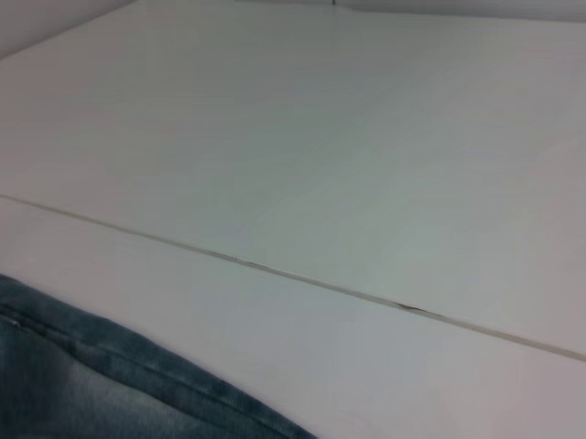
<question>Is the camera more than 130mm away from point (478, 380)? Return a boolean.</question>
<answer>true</answer>
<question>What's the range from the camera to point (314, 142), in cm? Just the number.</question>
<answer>54.0</answer>
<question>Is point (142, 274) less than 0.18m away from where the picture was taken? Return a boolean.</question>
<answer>false</answer>
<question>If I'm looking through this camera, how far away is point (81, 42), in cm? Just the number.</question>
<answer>87.9</answer>
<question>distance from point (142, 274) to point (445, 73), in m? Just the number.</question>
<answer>0.419</answer>
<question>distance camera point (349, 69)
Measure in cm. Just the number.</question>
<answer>67.3</answer>
